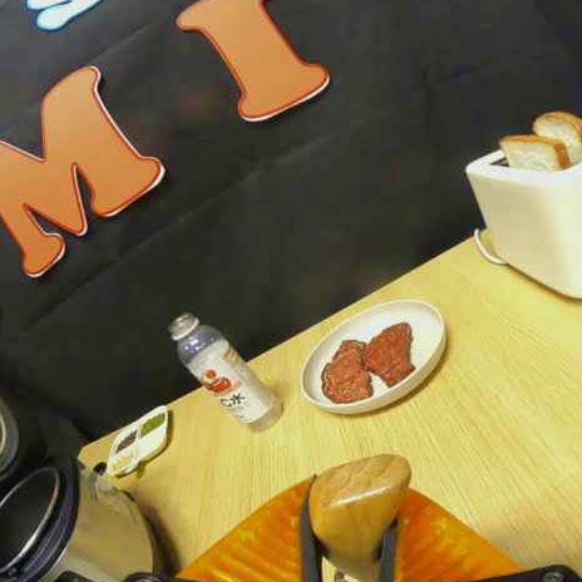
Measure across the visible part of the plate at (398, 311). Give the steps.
Actual span ≈ 20.4 cm
Edges: (303, 394), (443, 324)
Span in the image = √((443 - 303)² + (394 - 324)²) = 157 px
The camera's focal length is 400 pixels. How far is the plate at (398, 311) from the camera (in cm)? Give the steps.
Depth = focal length × actual span / span in the image = 400 × 20.4 / 157 = 52.0 cm
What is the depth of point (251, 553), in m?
0.087
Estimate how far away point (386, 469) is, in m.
0.110
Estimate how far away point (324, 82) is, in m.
0.555
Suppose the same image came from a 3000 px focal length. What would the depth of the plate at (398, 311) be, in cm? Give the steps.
Depth = focal length × actual span / span in the image = 3000 × 20.4 / 157 = 389.8 cm
